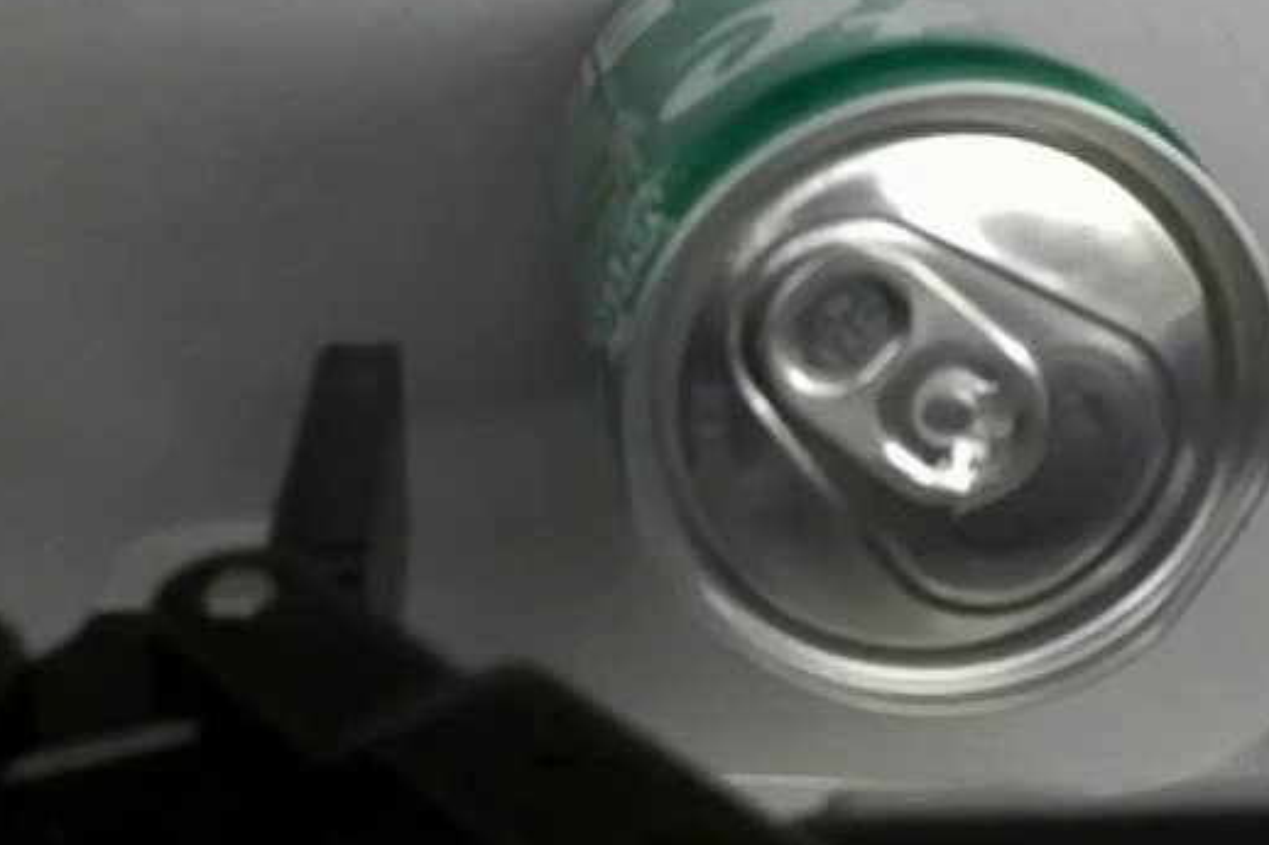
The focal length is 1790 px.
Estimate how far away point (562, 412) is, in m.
0.25
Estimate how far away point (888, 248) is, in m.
0.14
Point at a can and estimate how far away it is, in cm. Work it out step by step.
Position in the image: (919, 263)
Edges: (595, 358), (1262, 263)
Size in the image = sqrt((1262 - 595)^2 + (358 - 263)^2) = 674 px
True size ≈ 5.4 cm
Depth = focal length * true size / size in the image = 1790 * 5.4 / 674 = 14.3 cm
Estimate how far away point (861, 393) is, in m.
0.14
